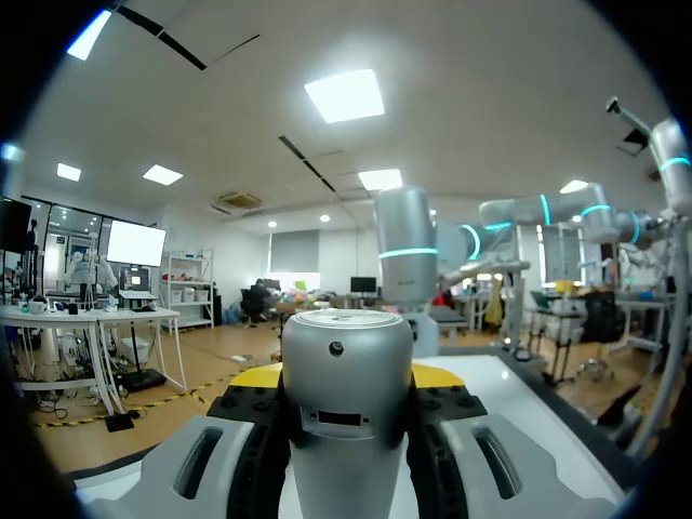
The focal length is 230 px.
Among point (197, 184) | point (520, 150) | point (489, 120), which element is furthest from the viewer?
point (197, 184)

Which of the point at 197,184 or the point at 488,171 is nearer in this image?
the point at 488,171

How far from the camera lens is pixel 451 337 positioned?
1571 millimetres

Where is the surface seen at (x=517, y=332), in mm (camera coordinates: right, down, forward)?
(1724, 676, 1856)

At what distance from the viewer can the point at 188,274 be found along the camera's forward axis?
4.011 metres

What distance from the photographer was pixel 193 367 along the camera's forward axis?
198.6cm

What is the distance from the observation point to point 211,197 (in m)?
3.614

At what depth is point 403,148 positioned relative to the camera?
2505 mm

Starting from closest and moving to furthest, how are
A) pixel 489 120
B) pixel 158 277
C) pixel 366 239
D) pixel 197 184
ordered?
pixel 489 120 < pixel 197 184 < pixel 158 277 < pixel 366 239

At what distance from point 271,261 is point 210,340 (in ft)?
9.113

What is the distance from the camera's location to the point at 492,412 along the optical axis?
1.023ft

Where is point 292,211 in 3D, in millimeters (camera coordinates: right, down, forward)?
(-1206, -1151, 4503)

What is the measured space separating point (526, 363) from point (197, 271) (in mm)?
5712

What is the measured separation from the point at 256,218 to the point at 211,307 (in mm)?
2222

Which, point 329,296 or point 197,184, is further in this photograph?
point 329,296

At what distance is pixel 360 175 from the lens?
3.220 meters

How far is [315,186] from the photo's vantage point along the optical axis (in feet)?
11.910

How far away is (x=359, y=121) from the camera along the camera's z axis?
2032 millimetres

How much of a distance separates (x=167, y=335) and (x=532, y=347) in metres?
5.438

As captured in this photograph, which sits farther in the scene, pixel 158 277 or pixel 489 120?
pixel 158 277

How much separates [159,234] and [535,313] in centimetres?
389.9

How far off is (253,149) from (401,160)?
6.342ft

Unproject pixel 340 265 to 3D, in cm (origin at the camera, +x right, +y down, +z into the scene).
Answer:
(-25.4, -4.5, 517.5)
